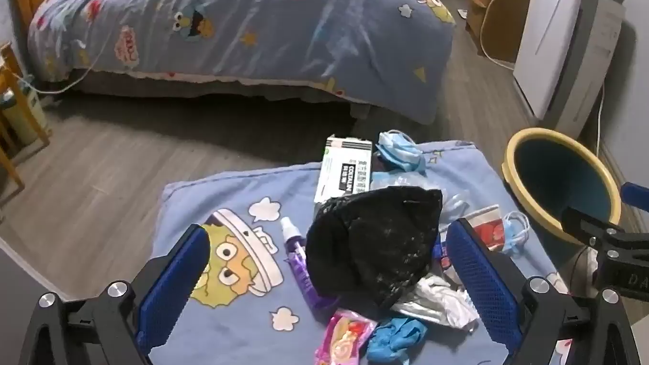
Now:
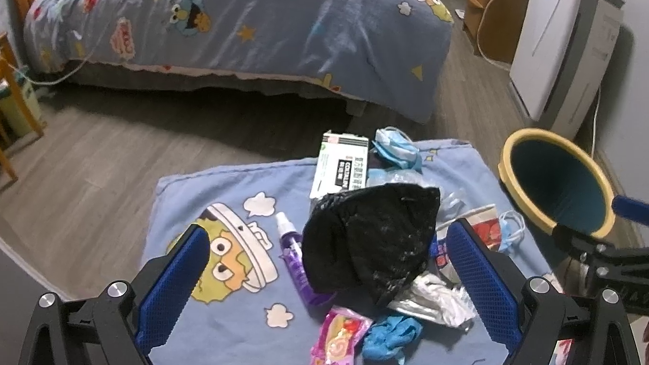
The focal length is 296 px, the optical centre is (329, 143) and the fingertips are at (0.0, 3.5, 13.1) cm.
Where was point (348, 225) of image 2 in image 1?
[350, 228]
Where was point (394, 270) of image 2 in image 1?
[398, 272]
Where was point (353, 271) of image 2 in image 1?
[355, 274]
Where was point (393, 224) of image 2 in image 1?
[396, 227]
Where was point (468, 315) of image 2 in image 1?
[472, 316]
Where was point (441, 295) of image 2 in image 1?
[445, 297]
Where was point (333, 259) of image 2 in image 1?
[334, 262]
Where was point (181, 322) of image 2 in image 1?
[183, 323]
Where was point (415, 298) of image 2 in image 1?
[418, 300]
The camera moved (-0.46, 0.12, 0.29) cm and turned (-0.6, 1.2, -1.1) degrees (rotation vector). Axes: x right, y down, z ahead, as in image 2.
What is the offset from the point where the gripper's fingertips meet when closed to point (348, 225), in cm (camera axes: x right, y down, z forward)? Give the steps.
In image 1: (350, 228)
Lens distortion: small
Without the rotation = (350, 228) rotated by (0.6, -1.2, 1.1) degrees = (342, 225)
Shift in x = 342 − 348 = -6 px, too small to triangulate
Estimated depth ≈ 27.0 cm
Right of the camera ≈ 1.8 cm
Down from the camera ≈ 7.7 cm
Offset = (right, down, depth) − fingertips = (1.8, 7.7, 27.0) − (0.0, 3.5, 13.1) = (1.8, 4.2, 13.9) cm
Between the fingers? no
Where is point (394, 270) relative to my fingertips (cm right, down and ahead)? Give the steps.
In image 1: (398, 272)
Lens distortion: too large to triangulate
Estimated depth ≈ 26.9 cm
Right of the camera ≈ 6.5 cm
Down from the camera ≈ 12.6 cm
Offset = (right, down, depth) − fingertips = (6.5, 12.6, 26.9) − (0.0, 3.5, 13.1) = (6.5, 9.1, 13.8) cm
Between the fingers? no
